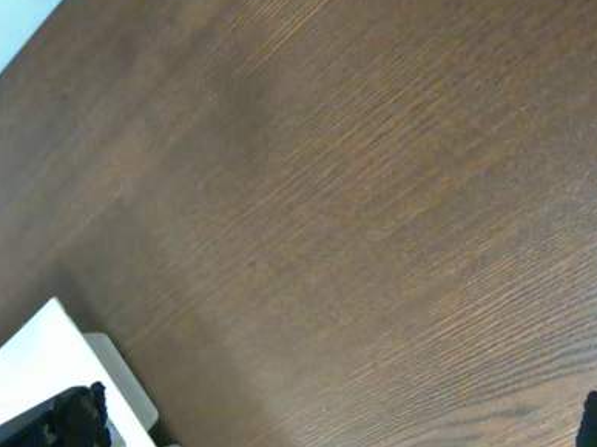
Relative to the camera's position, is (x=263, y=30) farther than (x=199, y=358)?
No

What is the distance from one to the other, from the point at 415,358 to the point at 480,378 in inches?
1.58

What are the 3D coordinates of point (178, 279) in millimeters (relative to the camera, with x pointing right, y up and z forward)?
(-86, -41, 372)

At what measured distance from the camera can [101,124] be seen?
389 mm

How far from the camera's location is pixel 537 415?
280 millimetres

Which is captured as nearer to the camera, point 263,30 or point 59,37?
point 263,30

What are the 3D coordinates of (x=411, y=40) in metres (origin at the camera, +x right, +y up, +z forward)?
(0.068, 0.109, 0.295)

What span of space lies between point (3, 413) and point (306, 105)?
0.317 metres

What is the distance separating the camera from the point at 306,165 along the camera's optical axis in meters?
0.327

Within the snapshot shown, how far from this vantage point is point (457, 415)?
29.9 centimetres

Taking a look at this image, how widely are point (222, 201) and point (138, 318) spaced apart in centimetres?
11.7

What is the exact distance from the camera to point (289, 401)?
1.125 ft

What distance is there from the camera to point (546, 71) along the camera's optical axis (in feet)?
0.876

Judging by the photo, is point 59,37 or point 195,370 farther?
point 59,37

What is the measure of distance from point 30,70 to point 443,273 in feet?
1.165

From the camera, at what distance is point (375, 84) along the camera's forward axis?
30.5cm

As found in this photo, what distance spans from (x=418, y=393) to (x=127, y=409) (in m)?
0.189

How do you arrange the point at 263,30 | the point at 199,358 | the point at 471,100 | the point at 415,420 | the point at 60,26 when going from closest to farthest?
1. the point at 471,100
2. the point at 415,420
3. the point at 263,30
4. the point at 199,358
5. the point at 60,26

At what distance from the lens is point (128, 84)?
1.236ft

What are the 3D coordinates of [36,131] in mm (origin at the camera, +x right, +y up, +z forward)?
(-207, 73, 415)

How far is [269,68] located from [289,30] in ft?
0.090

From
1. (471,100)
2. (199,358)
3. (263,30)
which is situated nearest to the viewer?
(471,100)

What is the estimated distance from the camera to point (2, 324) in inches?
17.52
